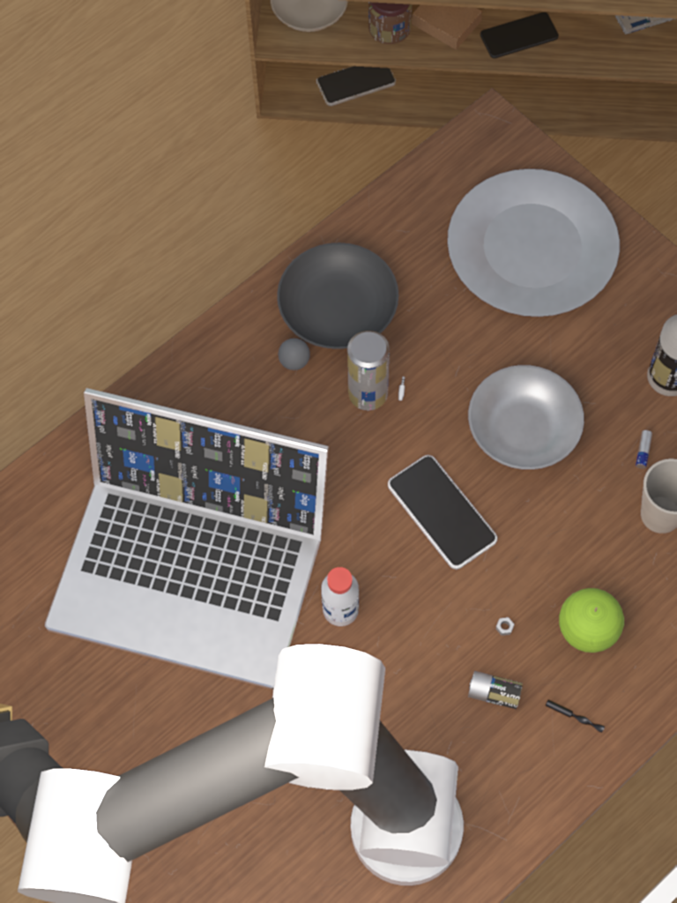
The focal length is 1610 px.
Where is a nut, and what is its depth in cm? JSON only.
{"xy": [508, 623], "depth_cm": 202.9}
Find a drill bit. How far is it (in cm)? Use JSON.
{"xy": [570, 714], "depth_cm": 197.6}
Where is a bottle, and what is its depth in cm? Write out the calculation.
Pixel: (340, 597)
Edges: (322, 596), (358, 596)
Size in pixels = 358 - 322 = 36 px
Physical size: about 4.4 cm
Distance from the camera = focal length * physical size / size in pixels = 1610 * 4.4 / 36 = 196.8 cm
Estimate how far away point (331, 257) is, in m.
2.24
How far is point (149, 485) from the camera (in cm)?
207.5
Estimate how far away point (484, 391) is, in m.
2.14
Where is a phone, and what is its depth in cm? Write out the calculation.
Pixel: (442, 511)
Edges: (407, 467), (477, 556)
Size in pixels = sqrt((477 - 407)^2 + (556 - 467)^2) = 113 px
Physical size: about 15.1 cm
Distance from the camera = focal length * physical size / size in pixels = 1610 * 15.1 / 113 = 215.1 cm
